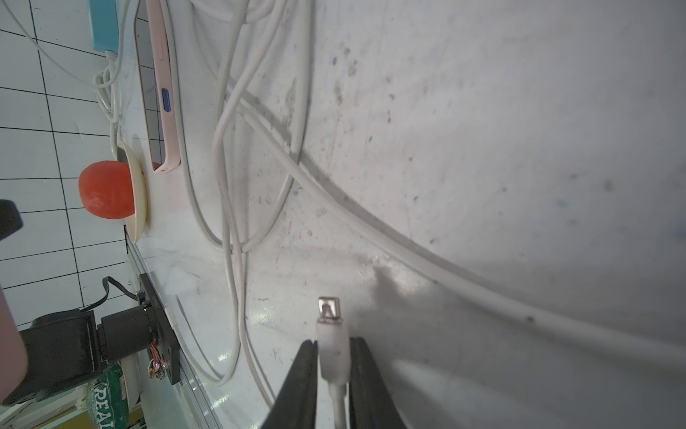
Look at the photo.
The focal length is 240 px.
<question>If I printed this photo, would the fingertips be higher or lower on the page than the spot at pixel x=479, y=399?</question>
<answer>higher</answer>
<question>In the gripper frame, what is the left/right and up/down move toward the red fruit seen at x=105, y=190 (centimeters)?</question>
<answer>32.6 centimeters left, 3.3 centimeters down</answer>
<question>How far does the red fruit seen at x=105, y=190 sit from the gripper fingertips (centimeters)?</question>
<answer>41.3 centimeters</answer>
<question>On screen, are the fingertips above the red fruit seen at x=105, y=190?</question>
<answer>no</answer>
